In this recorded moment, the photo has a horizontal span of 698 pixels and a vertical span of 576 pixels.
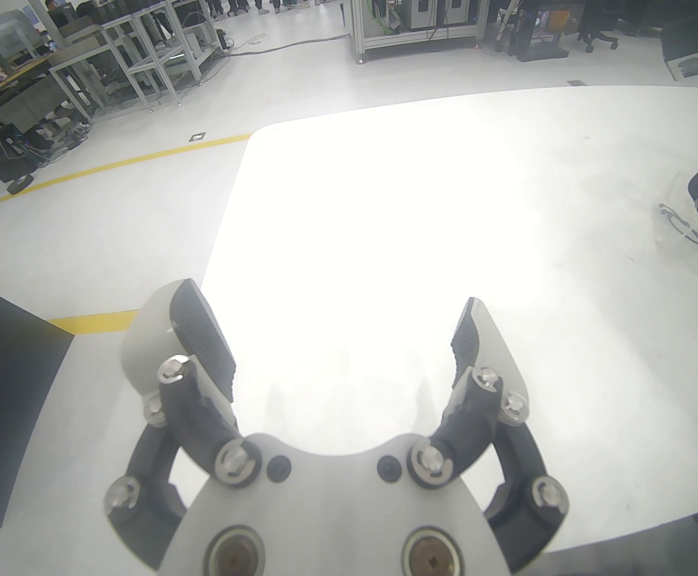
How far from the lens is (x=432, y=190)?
32.2cm

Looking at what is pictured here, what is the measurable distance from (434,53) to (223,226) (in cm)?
322.2

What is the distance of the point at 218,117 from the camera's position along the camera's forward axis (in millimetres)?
2207

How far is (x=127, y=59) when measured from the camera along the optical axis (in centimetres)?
226.6

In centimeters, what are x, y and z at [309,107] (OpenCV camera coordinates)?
(-24.1, -144.8, 205.8)

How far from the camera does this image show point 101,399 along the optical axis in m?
0.965

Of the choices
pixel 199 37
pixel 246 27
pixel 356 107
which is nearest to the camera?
pixel 356 107

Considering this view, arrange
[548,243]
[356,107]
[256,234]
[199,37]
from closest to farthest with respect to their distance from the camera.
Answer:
[548,243]
[256,234]
[356,107]
[199,37]

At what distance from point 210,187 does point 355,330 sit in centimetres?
175.5

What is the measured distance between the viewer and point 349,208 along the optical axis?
322 mm

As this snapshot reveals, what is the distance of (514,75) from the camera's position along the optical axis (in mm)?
1948

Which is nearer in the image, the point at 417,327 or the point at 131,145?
the point at 417,327

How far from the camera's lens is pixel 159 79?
267.9cm

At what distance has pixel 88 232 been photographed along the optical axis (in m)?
1.570

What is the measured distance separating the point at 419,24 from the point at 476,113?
2902 millimetres

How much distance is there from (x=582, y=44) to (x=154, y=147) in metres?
4.126

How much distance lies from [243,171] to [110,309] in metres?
1.269

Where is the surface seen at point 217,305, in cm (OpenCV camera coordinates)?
(-12.5, 1.8, 26.5)

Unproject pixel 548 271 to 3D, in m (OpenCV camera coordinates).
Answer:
(0.195, -0.015, 0.236)

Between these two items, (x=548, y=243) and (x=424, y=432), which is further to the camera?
(x=548, y=243)

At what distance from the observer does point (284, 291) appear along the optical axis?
264 mm

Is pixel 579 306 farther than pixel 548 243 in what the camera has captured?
No

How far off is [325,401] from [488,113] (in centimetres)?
49.4
